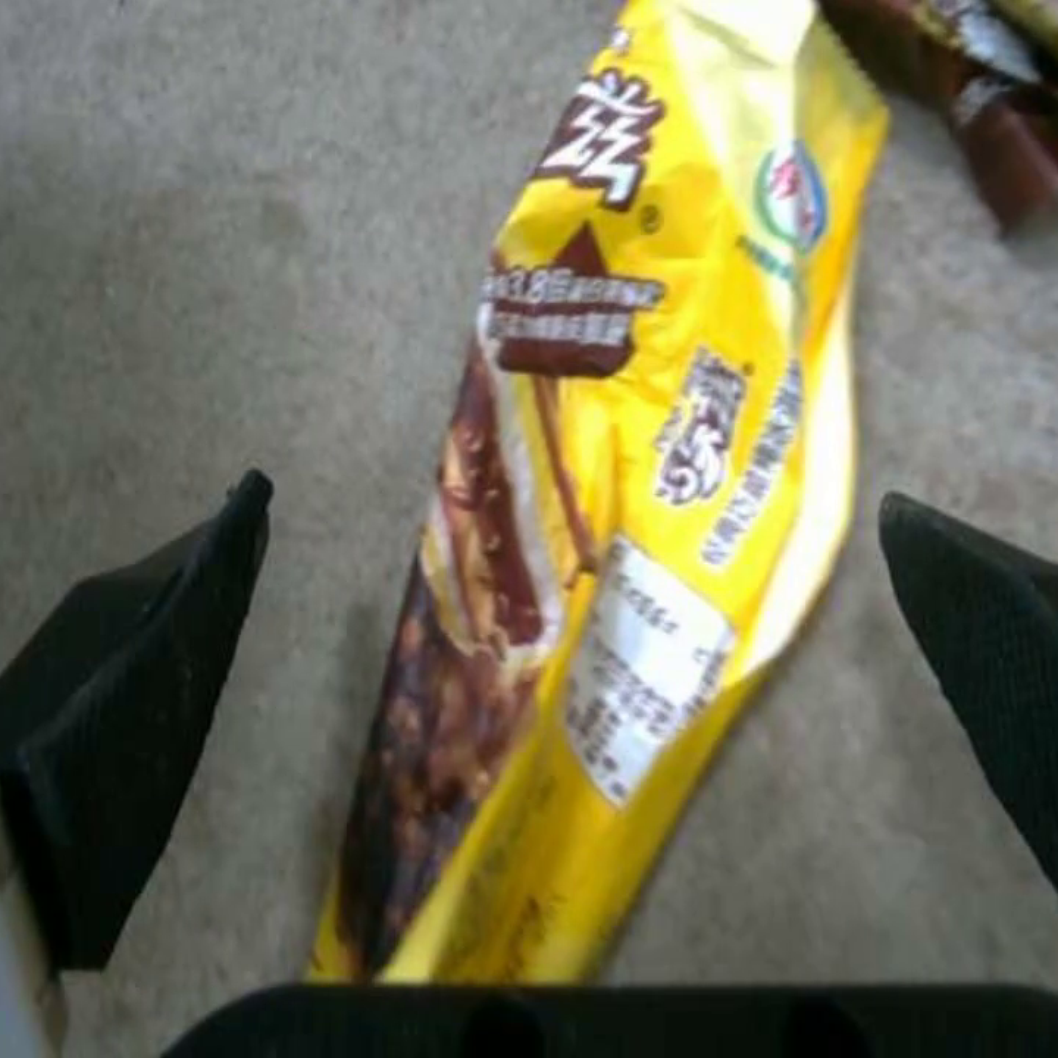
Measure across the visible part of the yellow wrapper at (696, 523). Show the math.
True size ≈ 7.4 cm
Edges: (443, 459), (833, 558)
Apparent size = sqrt((833 - 443)^2 + (558 - 459)^2) = 402 px
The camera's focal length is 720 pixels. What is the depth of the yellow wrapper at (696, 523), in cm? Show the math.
Depth = focal length * true size / apparent size = 720 * 7.4 / 402 = 13.3 cm
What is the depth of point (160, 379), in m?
0.18
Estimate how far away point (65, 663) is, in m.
0.08
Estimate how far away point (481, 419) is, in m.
0.14
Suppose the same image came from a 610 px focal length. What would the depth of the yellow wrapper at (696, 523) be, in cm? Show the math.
Depth = focal length * true size / apparent size = 610 * 7.4 / 402 = 11.2 cm
